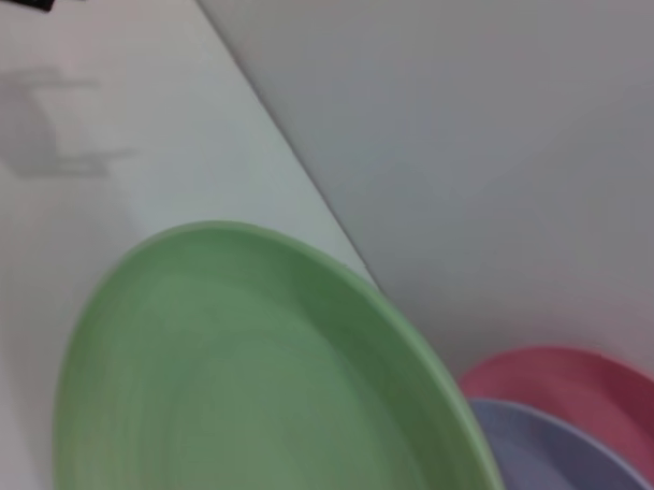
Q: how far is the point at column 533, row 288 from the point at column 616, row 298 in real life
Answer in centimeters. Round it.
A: 6cm.
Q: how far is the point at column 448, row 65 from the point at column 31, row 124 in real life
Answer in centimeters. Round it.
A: 30cm.
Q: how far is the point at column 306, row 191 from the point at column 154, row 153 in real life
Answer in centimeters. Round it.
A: 14cm.
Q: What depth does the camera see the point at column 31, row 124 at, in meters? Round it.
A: 0.48m.
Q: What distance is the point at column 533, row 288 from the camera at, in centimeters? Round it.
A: 46cm.
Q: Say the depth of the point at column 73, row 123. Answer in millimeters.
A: 500mm.
